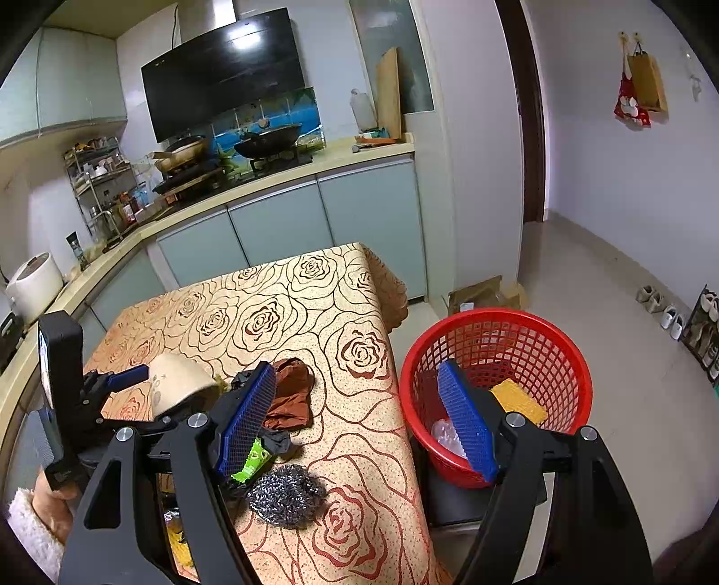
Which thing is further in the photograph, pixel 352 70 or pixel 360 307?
pixel 352 70

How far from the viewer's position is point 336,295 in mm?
400

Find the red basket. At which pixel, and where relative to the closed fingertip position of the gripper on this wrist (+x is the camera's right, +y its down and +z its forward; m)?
(562, 360), offset (0.235, 0.038, 0.119)

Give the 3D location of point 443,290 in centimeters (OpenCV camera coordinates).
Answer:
(36.6, -2.2, 113.6)

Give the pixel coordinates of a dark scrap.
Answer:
[281,443]

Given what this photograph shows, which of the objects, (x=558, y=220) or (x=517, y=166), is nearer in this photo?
(x=517, y=166)

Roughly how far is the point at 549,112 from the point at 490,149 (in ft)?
4.965

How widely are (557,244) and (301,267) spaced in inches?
74.35

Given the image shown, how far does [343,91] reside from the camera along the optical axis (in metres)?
1.204

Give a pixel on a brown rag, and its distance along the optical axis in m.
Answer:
(292, 396), 0.245 m

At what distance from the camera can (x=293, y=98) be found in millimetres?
1182

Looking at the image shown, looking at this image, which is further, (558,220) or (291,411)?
(558,220)

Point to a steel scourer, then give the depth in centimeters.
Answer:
(286, 495), 15.0 centimeters

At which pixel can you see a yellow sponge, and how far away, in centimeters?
(519, 398), 28.2 centimeters

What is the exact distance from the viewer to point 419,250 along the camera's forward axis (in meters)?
1.206

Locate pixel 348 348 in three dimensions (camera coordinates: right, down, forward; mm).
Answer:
(-9, 59, 311)

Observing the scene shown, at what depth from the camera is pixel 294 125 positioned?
39.65 inches

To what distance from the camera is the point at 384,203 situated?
105.4 cm

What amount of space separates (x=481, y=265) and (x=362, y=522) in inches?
38.96

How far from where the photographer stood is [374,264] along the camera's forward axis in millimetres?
561

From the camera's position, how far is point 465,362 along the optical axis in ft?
1.155

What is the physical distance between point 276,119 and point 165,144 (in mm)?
674
